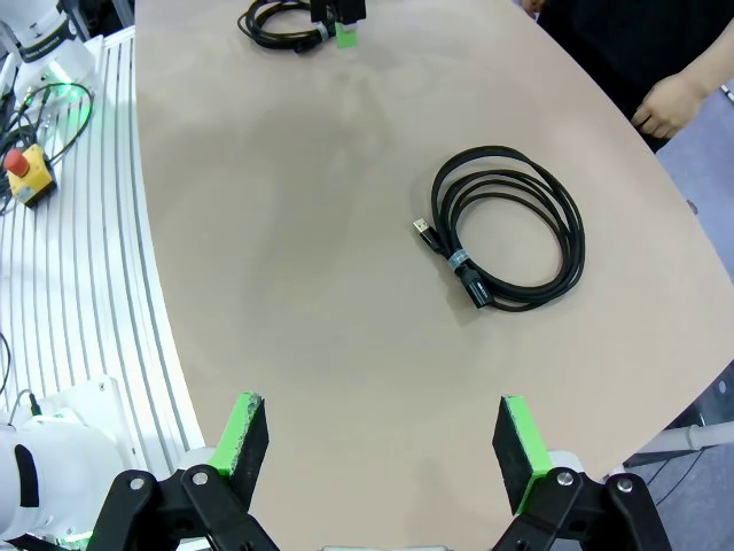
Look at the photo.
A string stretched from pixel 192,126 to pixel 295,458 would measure 15in.
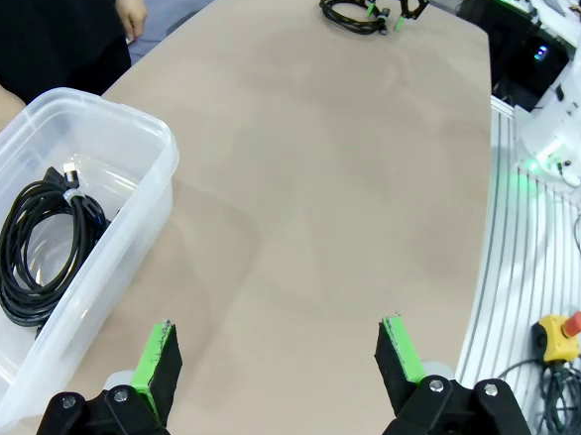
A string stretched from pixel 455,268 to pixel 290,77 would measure 15in.
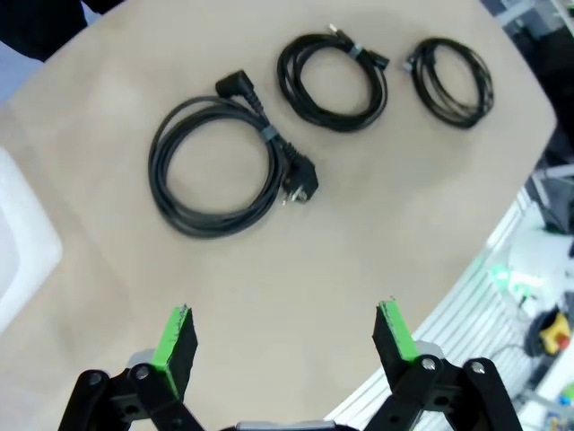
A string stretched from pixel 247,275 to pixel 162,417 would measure 11in.
